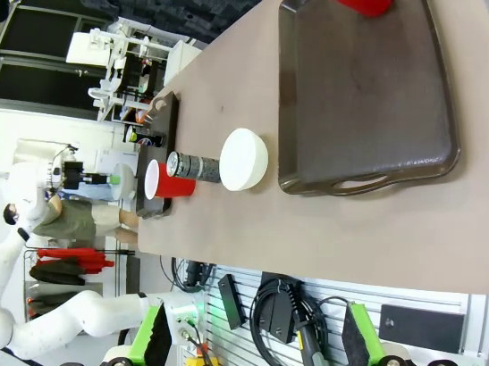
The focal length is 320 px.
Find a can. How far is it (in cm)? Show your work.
Position in the image: (192, 166)
Endpoints: (193, 177), (196, 156)
Size in pixels = √((196 - 193)² + (177 - 156)²) = 21 px
True size ≈ 4.4 cm
Depth = focal length × true size / size in pixels = 320 × 4.4 / 21 = 67.0 cm
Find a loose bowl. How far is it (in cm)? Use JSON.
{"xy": [243, 158], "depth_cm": 54.9}
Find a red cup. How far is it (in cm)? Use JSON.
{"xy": [170, 185], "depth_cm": 76.1}
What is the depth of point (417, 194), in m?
0.346
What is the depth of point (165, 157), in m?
0.925
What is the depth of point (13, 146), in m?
2.980
